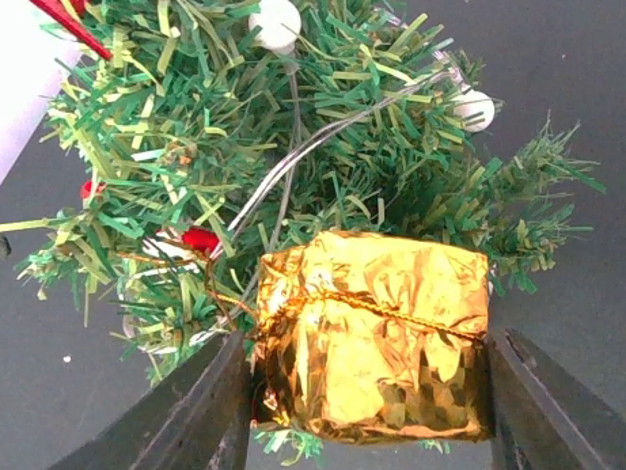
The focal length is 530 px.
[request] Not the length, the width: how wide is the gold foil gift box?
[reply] About 0.040 m
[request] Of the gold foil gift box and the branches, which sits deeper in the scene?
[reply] The branches
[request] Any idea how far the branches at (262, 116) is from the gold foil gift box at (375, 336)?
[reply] About 0.096 m
